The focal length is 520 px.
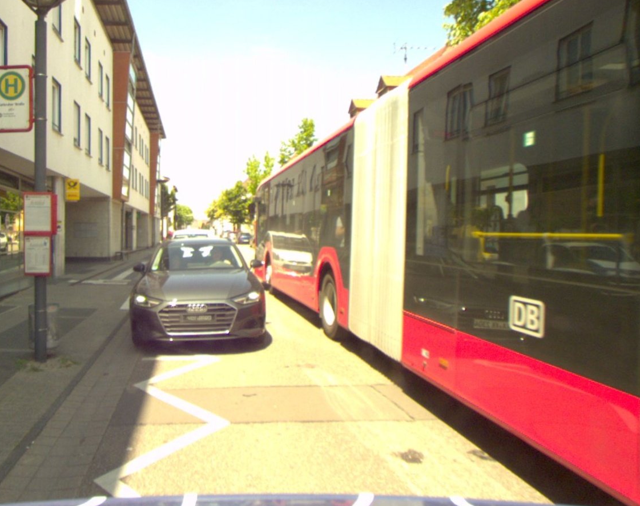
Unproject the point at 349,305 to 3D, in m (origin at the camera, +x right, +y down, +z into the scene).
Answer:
(0.24, 0.61, 6.41)

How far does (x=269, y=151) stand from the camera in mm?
45389

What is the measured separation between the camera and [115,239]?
23.5 metres

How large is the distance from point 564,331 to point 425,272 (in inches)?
66.4

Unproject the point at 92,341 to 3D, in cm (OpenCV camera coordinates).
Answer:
(-345, 136, 731)

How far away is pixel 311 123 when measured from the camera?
89.9 ft

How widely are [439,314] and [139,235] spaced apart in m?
40.7

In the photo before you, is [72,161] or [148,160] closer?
[72,161]

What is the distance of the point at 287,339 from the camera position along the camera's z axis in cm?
807

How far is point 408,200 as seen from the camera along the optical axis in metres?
4.99

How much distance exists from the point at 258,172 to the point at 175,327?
40.0 meters

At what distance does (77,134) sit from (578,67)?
16.3 metres

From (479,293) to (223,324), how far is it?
11.0 feet

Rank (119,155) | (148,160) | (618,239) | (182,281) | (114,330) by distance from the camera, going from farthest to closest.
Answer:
(148,160) → (119,155) → (114,330) → (182,281) → (618,239)

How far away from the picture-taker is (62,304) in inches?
404

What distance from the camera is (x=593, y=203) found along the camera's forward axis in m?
5.69

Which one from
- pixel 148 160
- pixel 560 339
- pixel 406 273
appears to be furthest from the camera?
pixel 148 160

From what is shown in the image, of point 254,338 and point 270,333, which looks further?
point 270,333

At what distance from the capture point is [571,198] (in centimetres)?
649

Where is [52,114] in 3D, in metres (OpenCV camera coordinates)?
(-7.66, -3.97, 13.38)

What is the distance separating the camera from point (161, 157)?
147ft

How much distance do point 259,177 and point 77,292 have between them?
33.9m

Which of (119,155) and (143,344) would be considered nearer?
(143,344)
